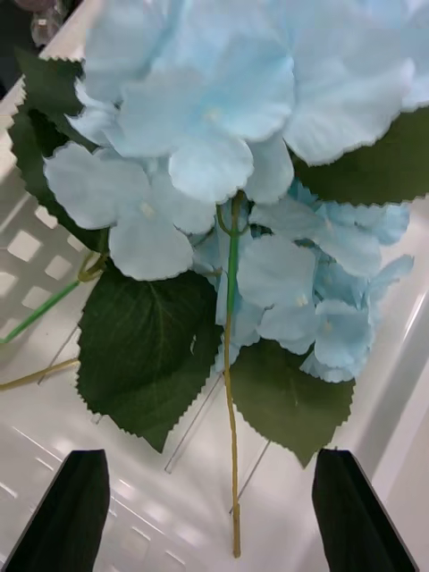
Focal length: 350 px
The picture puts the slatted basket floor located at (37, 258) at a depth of 21.7 cm.
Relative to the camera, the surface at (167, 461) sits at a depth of 23.8 cm.
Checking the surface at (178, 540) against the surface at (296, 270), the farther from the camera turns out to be the surface at (178, 540).
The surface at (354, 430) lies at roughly 23.8 cm from the camera.
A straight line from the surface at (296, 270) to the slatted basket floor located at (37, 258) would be 15.7 cm long.
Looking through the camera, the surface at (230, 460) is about 23.8 cm away.
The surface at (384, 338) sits 25.9 cm from the camera.
